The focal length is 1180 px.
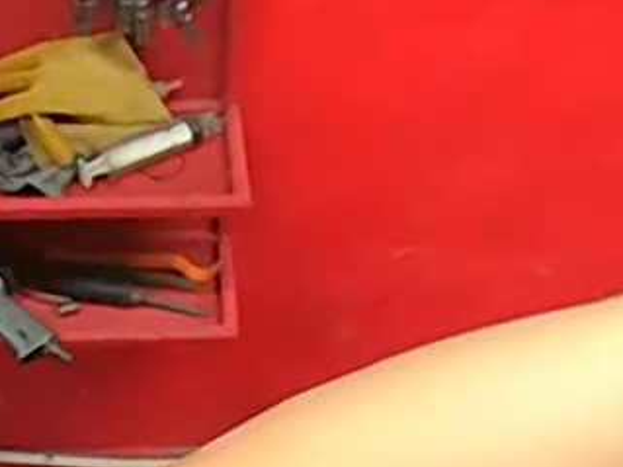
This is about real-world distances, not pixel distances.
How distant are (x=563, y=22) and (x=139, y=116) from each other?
517 mm

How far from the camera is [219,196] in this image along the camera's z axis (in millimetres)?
1238

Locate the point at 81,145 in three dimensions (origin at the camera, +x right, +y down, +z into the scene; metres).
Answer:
(-0.243, -0.093, 1.232)

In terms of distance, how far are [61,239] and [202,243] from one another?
168 millimetres

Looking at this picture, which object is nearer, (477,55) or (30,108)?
(30,108)

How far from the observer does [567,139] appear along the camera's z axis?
1.556 m

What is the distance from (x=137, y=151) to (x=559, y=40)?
54.6 centimetres

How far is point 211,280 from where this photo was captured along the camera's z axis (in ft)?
4.575

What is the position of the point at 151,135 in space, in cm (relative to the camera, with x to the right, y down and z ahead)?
(-17.1, -10.4, 125.1)

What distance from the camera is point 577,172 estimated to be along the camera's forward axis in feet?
5.209

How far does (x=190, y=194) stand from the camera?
1.226m

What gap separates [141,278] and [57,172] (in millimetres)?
209

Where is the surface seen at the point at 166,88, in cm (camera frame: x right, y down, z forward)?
(-16.1, -16.0, 131.0)

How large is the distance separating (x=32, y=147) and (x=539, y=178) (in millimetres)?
701

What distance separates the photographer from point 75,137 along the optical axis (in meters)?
1.233

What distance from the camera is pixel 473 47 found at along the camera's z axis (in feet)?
4.887

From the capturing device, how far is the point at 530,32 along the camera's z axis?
1.467 m

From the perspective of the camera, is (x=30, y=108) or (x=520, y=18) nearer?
(x=30, y=108)

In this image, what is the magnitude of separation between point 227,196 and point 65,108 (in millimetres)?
210

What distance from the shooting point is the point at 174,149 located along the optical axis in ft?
4.161
